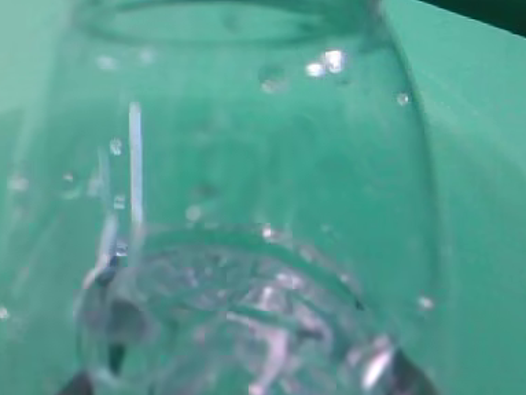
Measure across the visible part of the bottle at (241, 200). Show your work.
True size ~ 19.3 cm
Edges: (8, 200), (436, 200)
Size in pixels = 436 - 8 = 428 px
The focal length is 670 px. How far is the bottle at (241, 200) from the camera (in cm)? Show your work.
Distance from the camera = focal length * true size / size in pixels = 670 * 19.3 / 428 = 30.2 cm
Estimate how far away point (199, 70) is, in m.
0.369
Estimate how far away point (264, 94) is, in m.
0.361
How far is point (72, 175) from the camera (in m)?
0.301
